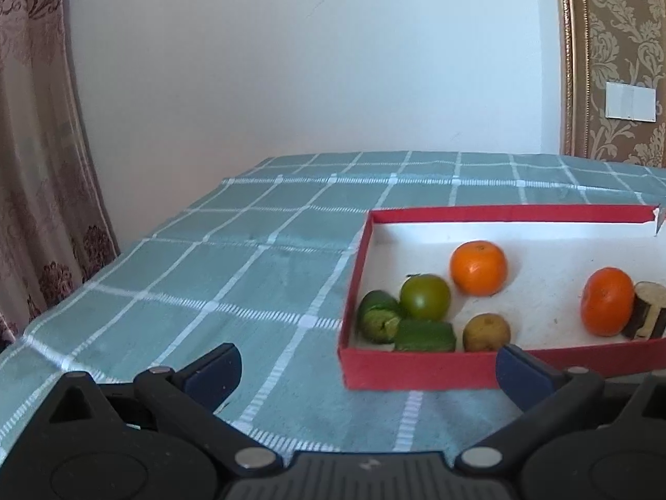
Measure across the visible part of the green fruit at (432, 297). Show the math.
Physical size ≈ 3.3 cm
Edges: (400, 294), (451, 299)
Size in the image = √((451 − 400)² + (299 − 294)²) = 51 px
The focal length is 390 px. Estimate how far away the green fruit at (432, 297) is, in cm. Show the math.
Distance from the camera = focal length × physical size ÷ size in the image = 390 × 3.3 ÷ 51 = 25.2 cm
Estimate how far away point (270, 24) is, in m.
0.743
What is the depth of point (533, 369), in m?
0.106
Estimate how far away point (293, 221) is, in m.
0.437
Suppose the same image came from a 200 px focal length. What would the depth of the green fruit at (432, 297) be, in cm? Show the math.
Distance from the camera = focal length × physical size ÷ size in the image = 200 × 3.3 ÷ 51 = 12.9 cm
